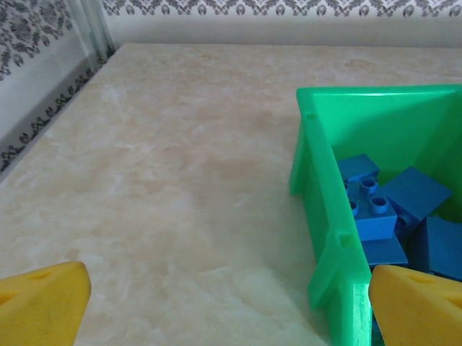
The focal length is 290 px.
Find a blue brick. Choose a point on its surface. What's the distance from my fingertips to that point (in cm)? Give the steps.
Where the fingertips would meet: at (228, 278), depth ≈ 9.4 cm
Blue brick: at (414, 194), depth ≈ 19.1 cm
Forward = object depth - fingertip depth = 19.1 - 9.4 = 9.7 cm
Right of the fingertips ≈ 12.7 cm
Down from the fingertips ≈ -2.1 cm
Total distance = √(forward² + right² + down²) = √(9.7² + 12.7² + (-2.1)²) = 16.1 cm
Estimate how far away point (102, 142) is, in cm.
29.8
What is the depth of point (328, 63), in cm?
38.9
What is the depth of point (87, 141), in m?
0.300
